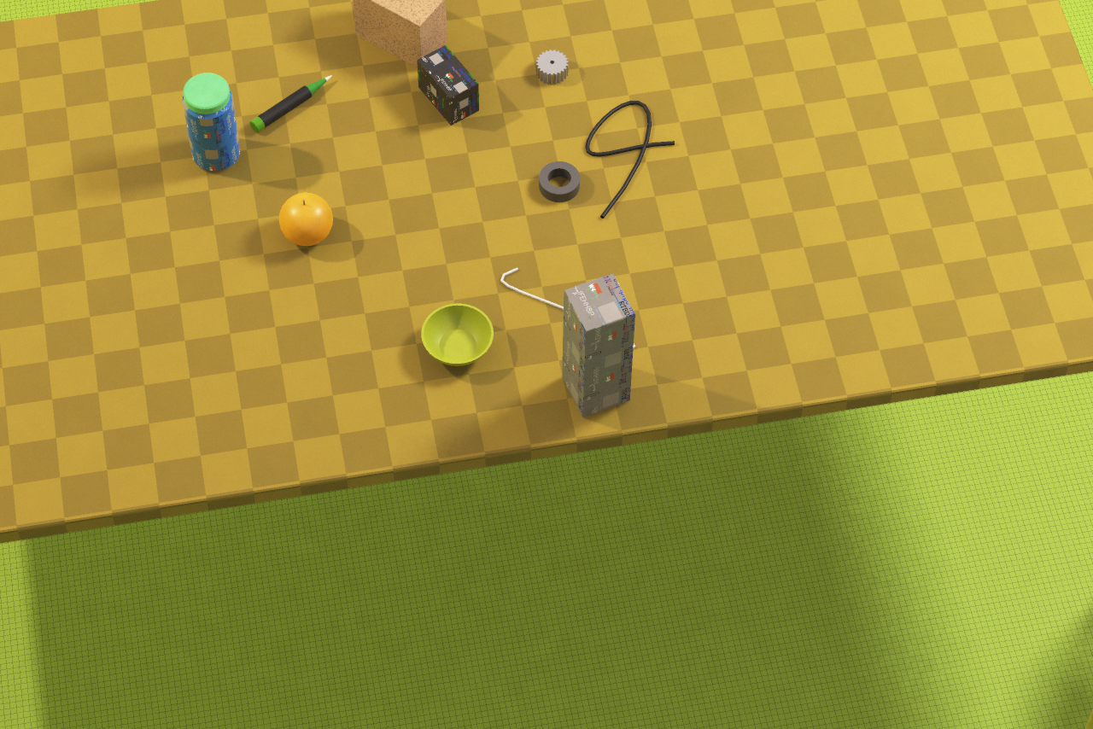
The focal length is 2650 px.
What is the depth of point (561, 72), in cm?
372.0
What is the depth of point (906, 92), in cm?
372.8
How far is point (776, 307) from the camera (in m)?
3.53
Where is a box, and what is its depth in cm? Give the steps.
Location: (598, 344)
Endpoints: (562, 344), (632, 346)
Size in the image = √((632 − 562)² + (346 − 344)²) = 70 px
Real size ≈ 9.3 cm
Depth = focal length × real size / size in the image = 2650 × 9.3 / 70 = 352.1 cm
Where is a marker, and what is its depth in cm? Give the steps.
Location: (286, 105)
Endpoints: (251, 128), (331, 76)
Size in the image = √((331 − 251)² + (128 − 76)²) = 95 px
Real size ≈ 14.1 cm
Depth = focal length × real size / size in the image = 2650 × 14.1 / 95 = 393.3 cm
